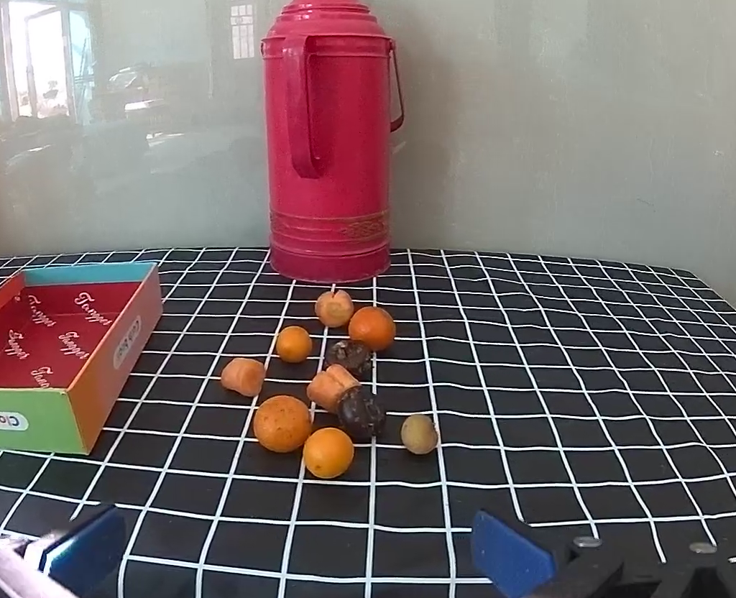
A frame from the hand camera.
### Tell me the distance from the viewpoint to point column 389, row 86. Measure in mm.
579 mm

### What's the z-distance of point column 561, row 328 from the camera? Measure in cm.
53.9 cm

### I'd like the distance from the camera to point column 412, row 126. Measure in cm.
69.1 cm

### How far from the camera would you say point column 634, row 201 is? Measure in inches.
28.5 in

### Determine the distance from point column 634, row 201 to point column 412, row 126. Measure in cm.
34.6 cm

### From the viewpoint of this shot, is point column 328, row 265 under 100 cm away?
Yes

